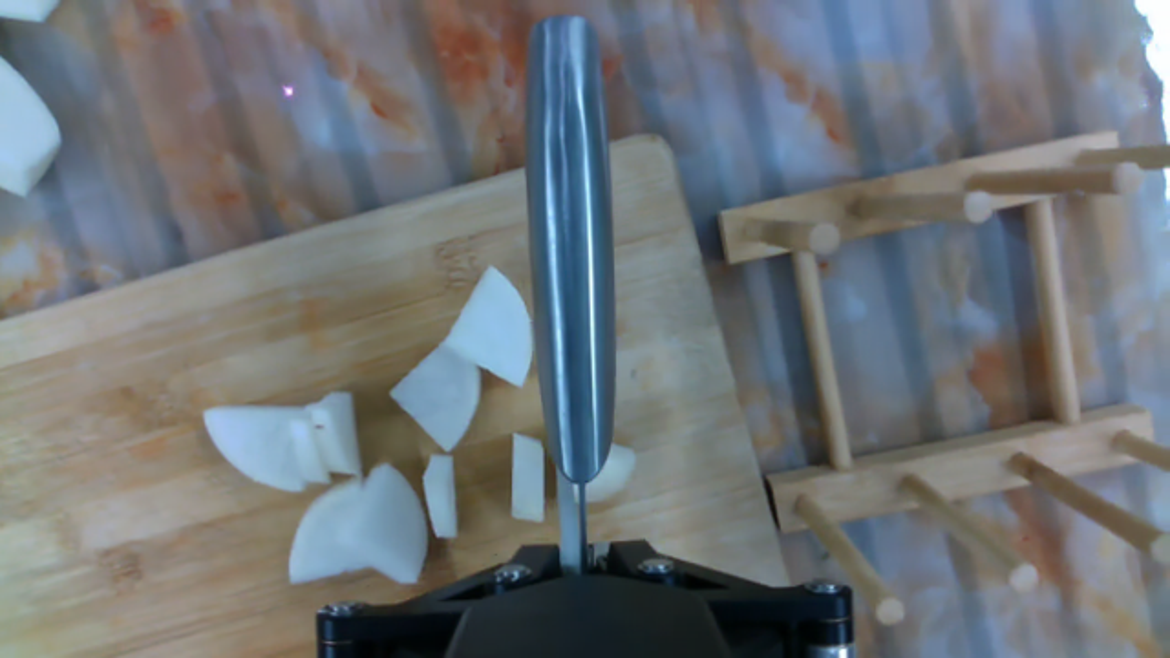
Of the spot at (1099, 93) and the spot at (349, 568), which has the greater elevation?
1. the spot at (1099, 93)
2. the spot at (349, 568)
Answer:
2
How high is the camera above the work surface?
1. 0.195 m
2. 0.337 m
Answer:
2
